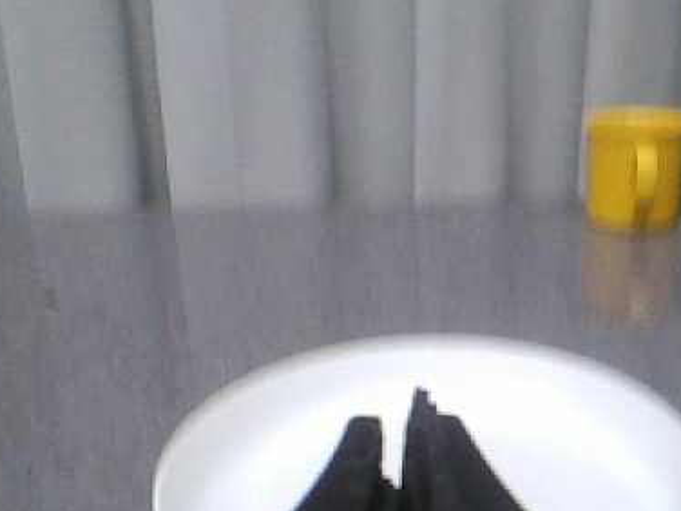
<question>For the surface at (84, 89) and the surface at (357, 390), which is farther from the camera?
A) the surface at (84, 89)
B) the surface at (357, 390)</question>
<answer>A</answer>
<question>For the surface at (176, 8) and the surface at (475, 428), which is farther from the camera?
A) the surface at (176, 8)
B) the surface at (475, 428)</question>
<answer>A</answer>
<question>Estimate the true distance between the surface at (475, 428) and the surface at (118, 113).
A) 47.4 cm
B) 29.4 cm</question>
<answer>A</answer>
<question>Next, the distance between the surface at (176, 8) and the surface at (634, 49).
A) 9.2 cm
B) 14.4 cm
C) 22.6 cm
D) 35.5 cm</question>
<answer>D</answer>
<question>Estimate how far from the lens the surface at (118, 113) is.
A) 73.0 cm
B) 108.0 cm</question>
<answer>A</answer>
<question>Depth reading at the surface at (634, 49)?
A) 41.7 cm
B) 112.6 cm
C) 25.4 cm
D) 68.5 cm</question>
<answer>D</answer>
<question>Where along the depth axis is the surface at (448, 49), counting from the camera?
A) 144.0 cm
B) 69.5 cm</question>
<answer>B</answer>
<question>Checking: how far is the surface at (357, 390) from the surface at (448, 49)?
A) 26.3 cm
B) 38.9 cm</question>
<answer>B</answer>
